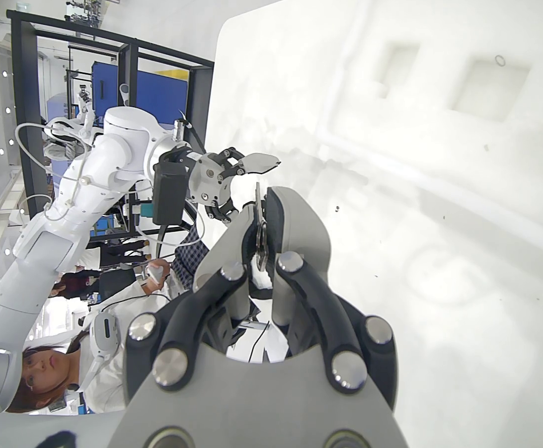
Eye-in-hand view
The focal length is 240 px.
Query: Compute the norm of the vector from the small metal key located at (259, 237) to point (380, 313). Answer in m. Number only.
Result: 0.281
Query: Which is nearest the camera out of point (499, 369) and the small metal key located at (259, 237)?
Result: small metal key located at (259, 237)
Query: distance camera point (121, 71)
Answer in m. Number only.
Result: 0.919
